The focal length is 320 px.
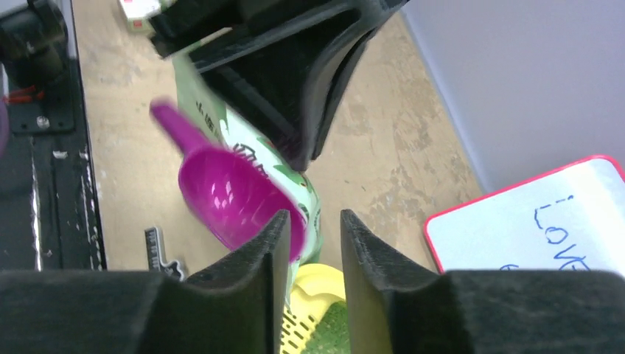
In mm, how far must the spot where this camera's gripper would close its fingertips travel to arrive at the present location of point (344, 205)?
424

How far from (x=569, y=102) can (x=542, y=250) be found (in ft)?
0.855

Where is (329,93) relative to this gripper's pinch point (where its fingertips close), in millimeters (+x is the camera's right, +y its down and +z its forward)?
(7, -57, 0)

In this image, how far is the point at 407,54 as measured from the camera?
2.545 ft

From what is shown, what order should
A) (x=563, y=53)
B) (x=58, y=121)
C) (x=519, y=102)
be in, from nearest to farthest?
(x=58, y=121), (x=563, y=53), (x=519, y=102)

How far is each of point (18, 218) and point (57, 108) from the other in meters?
0.161

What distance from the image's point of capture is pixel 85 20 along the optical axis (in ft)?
1.722

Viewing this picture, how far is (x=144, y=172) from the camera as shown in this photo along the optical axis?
0.473 metres

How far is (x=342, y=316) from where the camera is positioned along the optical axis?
0.484 meters

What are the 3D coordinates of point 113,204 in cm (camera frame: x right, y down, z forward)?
(-28.7, 3.1, 44.5)

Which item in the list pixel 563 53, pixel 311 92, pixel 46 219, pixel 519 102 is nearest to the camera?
pixel 311 92

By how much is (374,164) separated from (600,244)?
1.201 feet

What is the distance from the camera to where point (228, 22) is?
11.7 cm

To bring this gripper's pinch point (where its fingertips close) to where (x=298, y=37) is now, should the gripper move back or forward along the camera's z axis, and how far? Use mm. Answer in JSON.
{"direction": "back", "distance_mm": 37}

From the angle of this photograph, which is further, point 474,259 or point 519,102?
point 519,102

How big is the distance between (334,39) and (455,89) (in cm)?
74.0

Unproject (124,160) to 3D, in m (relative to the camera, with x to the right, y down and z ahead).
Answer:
(-0.287, -0.032, 0.470)

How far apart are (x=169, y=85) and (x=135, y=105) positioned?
65mm

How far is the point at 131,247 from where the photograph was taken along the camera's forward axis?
0.434 metres

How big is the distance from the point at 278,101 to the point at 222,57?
29 millimetres

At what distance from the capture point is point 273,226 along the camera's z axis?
118mm

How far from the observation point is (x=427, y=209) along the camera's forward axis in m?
0.629

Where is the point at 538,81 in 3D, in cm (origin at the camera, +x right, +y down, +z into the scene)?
(40.5, -18.5, 58.2)

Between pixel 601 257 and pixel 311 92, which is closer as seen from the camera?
pixel 311 92

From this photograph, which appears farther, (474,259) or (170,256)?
(474,259)

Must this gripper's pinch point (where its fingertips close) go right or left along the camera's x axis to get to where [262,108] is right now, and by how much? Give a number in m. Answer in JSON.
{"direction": "left", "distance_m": 0.025}

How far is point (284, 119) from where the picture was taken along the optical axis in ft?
0.487
